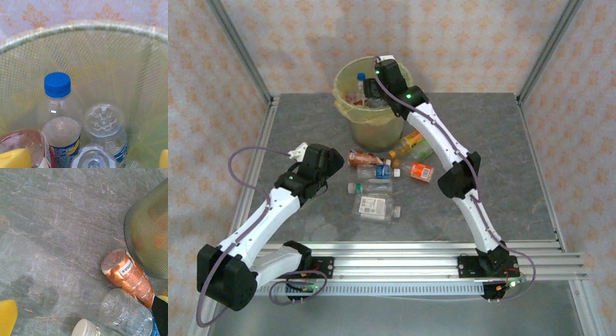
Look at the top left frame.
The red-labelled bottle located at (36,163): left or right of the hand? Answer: Left, as far as I can tell.
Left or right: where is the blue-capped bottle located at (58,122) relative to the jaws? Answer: Left, judging by the image.
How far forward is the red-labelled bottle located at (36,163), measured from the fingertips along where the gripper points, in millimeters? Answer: Looks like 50 millimeters.
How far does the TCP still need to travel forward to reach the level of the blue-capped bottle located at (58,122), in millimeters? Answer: Something like 97 millimeters.
